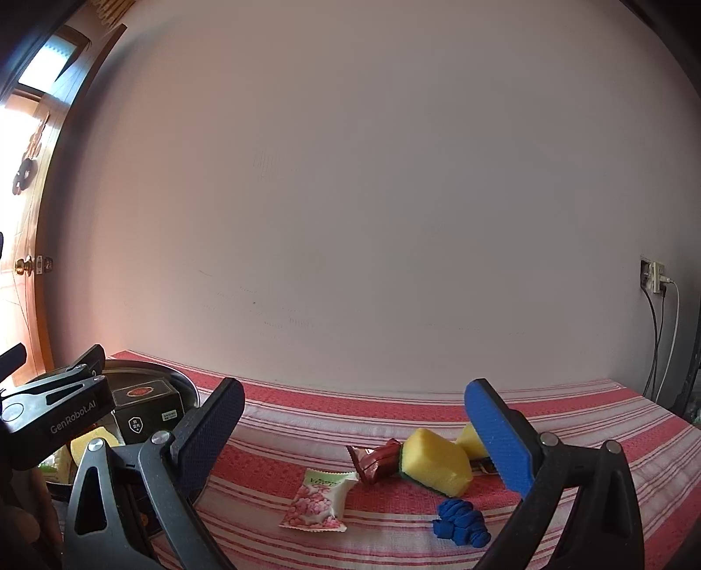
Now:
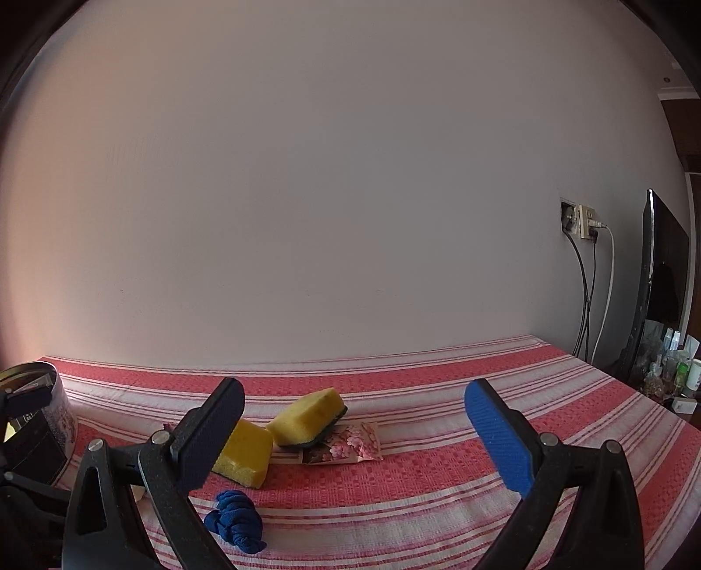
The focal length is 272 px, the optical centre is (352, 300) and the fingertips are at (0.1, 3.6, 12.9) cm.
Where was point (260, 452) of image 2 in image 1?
[464, 466]
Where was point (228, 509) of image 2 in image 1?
[459, 514]
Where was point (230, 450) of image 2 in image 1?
[450, 464]
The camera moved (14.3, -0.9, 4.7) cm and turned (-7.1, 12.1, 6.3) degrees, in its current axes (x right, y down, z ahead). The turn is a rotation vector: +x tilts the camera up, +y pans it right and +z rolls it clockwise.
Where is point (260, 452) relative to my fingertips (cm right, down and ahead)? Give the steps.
Same point in image 1: (464, 466)
Lens distortion: too large to triangulate
Depth ≈ 18.2 cm
Right of the camera ≈ -7.3 cm
Down from the camera ≈ 12.1 cm
Offset = (right, down, depth) - fingertips = (-7.3, 12.1, 18.2) - (0.1, 3.6, 12.9) = (-7.4, 8.5, 5.3) cm
Between the fingers? no
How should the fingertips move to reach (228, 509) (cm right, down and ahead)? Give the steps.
Same point in image 1: (459, 514)
Lens distortion: too large to triangulate
Depth ≈ 12.8 cm
Right of the camera ≈ -8.4 cm
Down from the camera ≈ 14.1 cm
Offset = (right, down, depth) - fingertips = (-8.4, 14.1, 12.8) - (0.1, 3.6, 12.9) = (-8.5, 10.5, -0.1) cm
Between the fingers? no
